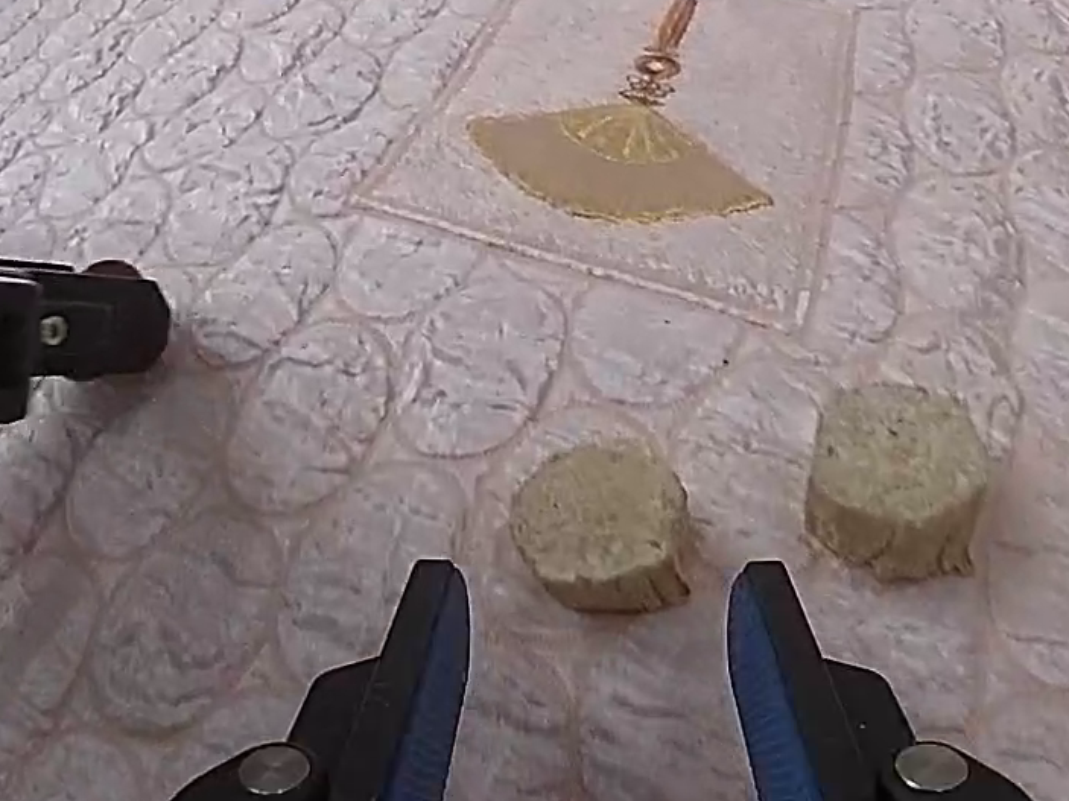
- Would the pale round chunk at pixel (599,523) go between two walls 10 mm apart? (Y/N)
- N
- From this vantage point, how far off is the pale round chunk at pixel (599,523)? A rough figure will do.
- 14 cm
